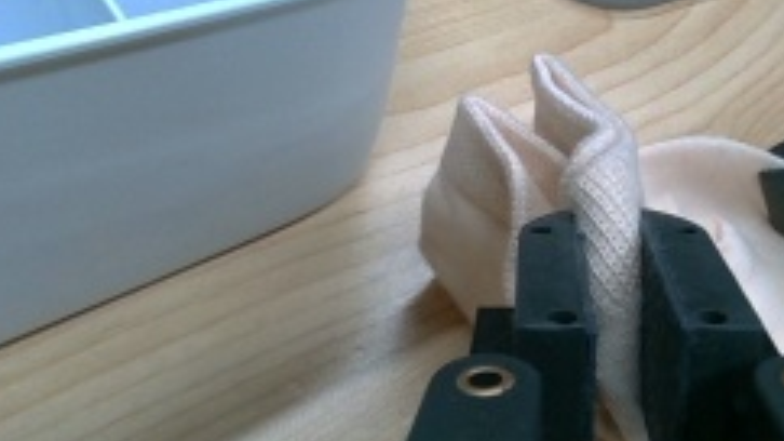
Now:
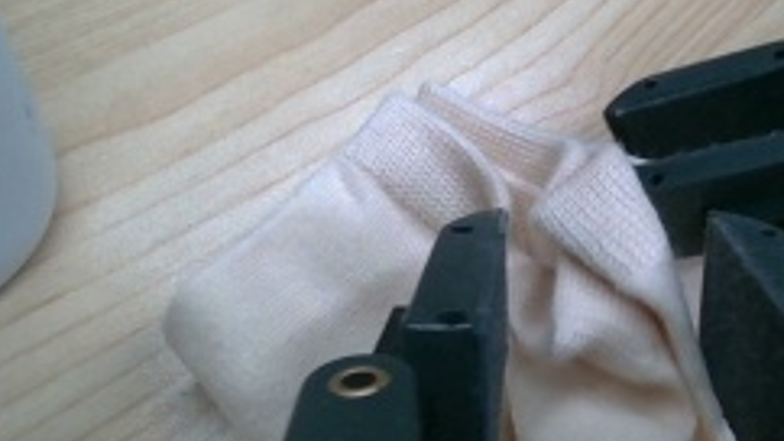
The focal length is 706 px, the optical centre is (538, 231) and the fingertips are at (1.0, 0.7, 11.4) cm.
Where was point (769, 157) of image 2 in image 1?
out of view
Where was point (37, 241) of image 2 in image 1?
[360, 171]
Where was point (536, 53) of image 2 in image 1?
[684, 103]
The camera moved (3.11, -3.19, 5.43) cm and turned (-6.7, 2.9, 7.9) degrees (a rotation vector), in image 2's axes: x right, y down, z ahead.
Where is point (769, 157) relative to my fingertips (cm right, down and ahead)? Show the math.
Same point in image 1: out of view, so can't triangulate
Depth ≈ 12.7 cm
Right of the camera = (x - centre x) · depth / focal length = (769 - 538) · 12.7 / 706 = 4.2 cm
Down from the camera = (y - centre y) · depth / focal length = (157 - 231) · 12.7 / 706 = -1.3 cm
Offset = (right, down, depth) - fingertips = (4.2, -1.3, 12.7) - (1.0, 0.7, 11.4) = (3.2, -2.0, 1.3) cm
Is that point where the fingertips would close? no
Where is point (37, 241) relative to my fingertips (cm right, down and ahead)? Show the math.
Same point in image 1: (360, 171)
Lens distortion: small
Corrected for the turn = (360, 171) rotated by (6.7, -2.9, -7.9) degrees = (306, 114)
Disparity in x = 306 - 37 = 269 px
Pixels from centre = 306 - 538 = -232 px
Depth = (focal length · move right - pixels from centre · move ahead) / disparity = (706 · 3.11 - (-232) · 5.43) / 269 = (2195.66 - (-1259.76)) / 269 = 3455.42 / 269 = 12.8 cm
Right of the camera = (x - centre x) · depth / focal length = (37 - 538) · 12.8 / 706 = -9.1 cm
Down from the camera = (y - centre y) · depth / focal length = (241 - 231) · 12.8 / 706 = 0.2 cm
Offset = (right, down, depth) - fingertips = (-9.1, 0.2, 12.8) - (1.0, 0.7, 11.4) = (-10.1, -0.5, 1.4) cm
Is that point where the fingertips would close? no
